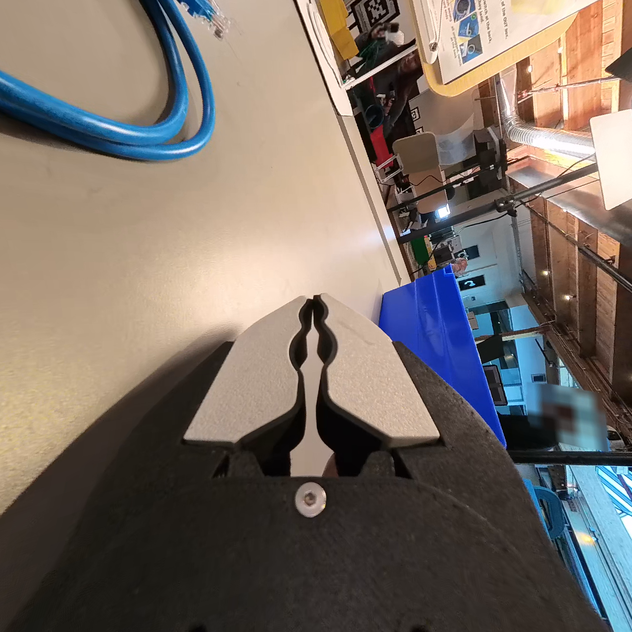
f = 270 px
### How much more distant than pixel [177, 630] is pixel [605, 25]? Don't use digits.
three hundred twenty-eight centimetres

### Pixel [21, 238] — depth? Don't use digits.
seven centimetres

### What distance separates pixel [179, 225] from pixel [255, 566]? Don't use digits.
twelve centimetres

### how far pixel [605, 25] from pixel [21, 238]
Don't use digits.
six hundred eleven centimetres

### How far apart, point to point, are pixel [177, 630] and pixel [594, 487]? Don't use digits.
seven hundred fifty centimetres

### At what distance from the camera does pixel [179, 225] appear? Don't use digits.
twelve centimetres

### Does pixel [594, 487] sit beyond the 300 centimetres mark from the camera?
yep

